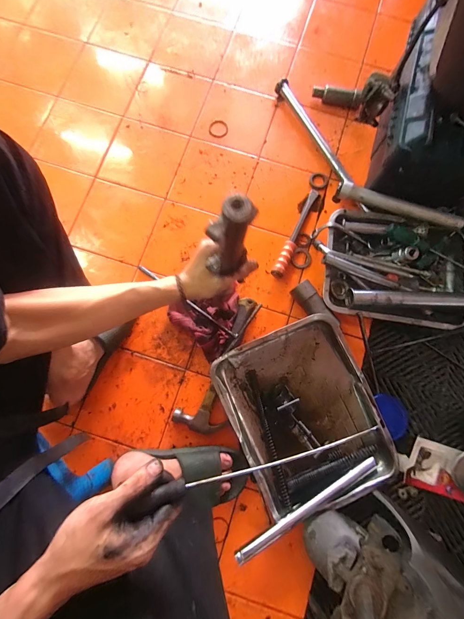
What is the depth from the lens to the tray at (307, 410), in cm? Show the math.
Edge pixels: (269, 333), (342, 506)
True size across the line of sight ≈ 41.2 cm
Size in pixels = sqrt((342 - 269)^2 + (506 - 333)^2) = 188 px
Focal length ≈ 260 px
Depth = focal length * true size / size in pixels = 260 * 41.2 / 188 = 57.0 cm
